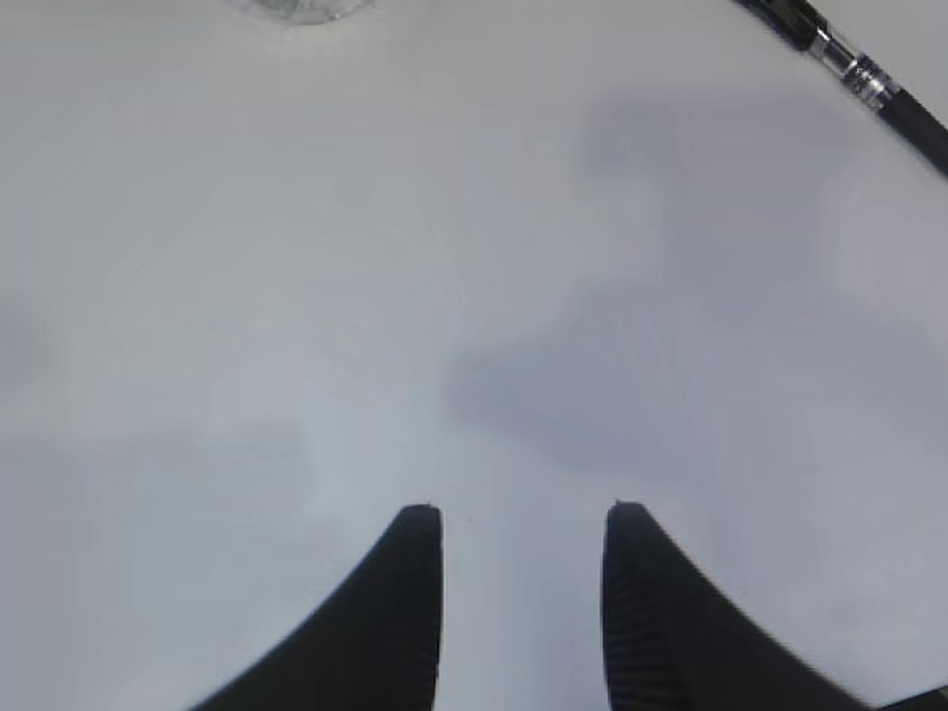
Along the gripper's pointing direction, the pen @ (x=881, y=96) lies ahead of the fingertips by 207 mm.
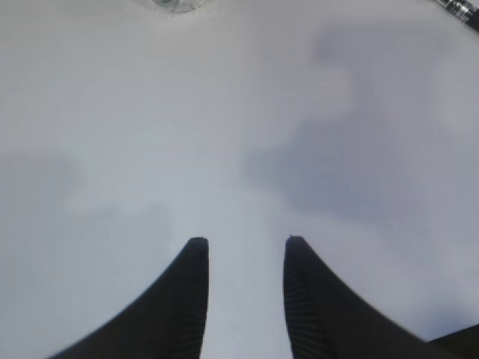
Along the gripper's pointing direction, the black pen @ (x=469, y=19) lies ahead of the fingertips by 191 mm.
